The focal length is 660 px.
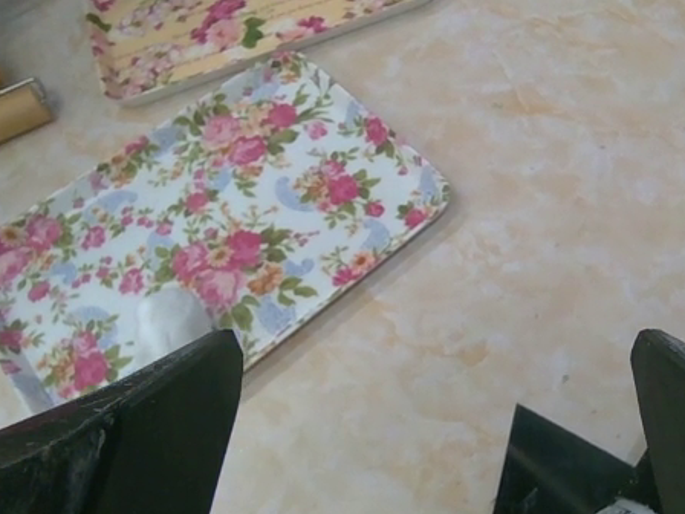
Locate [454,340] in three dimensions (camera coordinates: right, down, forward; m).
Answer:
(0.071, 0.053, 0.412)

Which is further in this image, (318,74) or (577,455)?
(318,74)

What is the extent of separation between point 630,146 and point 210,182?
1.023 feet

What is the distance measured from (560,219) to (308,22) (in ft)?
0.947

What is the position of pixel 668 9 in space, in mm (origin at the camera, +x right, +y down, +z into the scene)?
(272, -208, 515)

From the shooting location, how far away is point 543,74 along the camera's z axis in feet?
1.662

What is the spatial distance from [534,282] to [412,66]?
0.220 meters

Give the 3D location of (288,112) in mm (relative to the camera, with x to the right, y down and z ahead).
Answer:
(-41, -114, 535)

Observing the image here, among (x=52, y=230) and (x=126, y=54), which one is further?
(x=126, y=54)

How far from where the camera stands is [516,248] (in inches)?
17.14

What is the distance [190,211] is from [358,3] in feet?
0.785

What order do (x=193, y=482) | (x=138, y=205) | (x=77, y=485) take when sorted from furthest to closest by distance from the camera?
1. (x=138, y=205)
2. (x=193, y=482)
3. (x=77, y=485)

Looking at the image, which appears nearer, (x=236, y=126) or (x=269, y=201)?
(x=269, y=201)

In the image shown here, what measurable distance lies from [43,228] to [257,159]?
0.531ft

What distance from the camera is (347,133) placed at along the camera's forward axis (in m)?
0.511

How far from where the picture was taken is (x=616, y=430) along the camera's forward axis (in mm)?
362

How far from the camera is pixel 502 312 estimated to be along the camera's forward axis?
41.4cm

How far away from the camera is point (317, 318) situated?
44.0 cm

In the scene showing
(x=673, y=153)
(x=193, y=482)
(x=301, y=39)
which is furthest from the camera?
(x=301, y=39)

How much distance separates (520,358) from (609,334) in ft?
0.190

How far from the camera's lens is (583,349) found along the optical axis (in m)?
0.391

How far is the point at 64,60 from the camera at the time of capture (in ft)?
2.043

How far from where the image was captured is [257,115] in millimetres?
539
